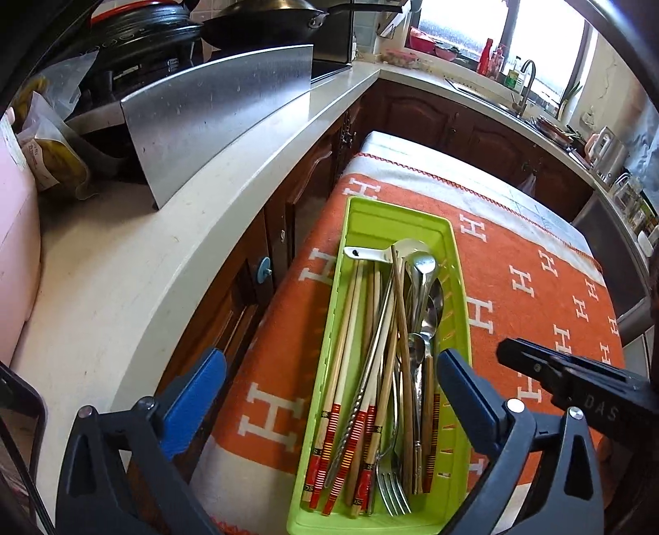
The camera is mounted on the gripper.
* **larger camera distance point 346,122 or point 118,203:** point 346,122
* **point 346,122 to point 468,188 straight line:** 32.7 cm
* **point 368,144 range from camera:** 43.8 cm
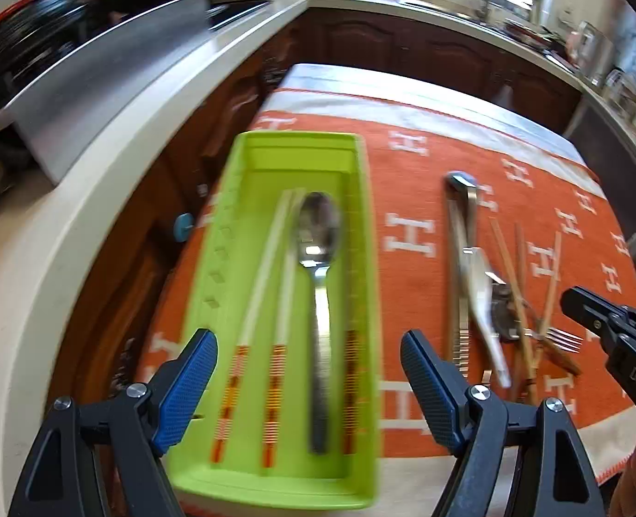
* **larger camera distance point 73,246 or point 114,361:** point 114,361
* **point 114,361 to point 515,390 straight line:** 37.5 cm
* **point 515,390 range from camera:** 17.8 cm
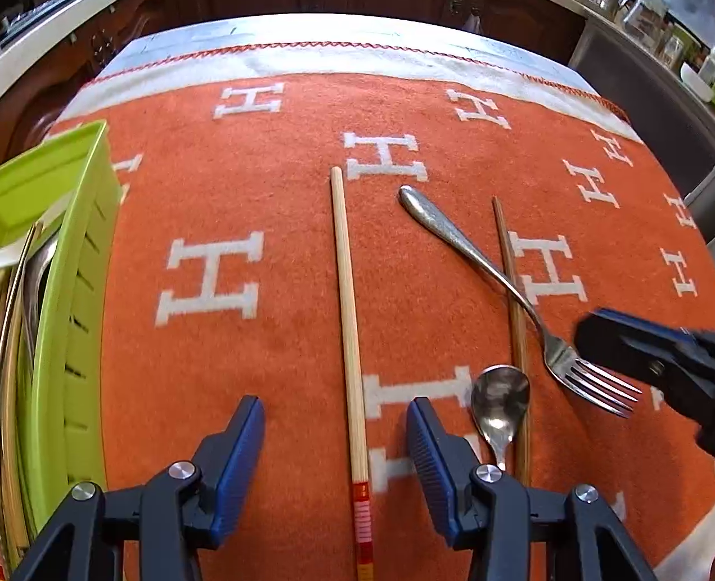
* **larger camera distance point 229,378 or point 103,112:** point 103,112
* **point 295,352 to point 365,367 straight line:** 2.8 cm
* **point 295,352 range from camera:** 13.3 cm
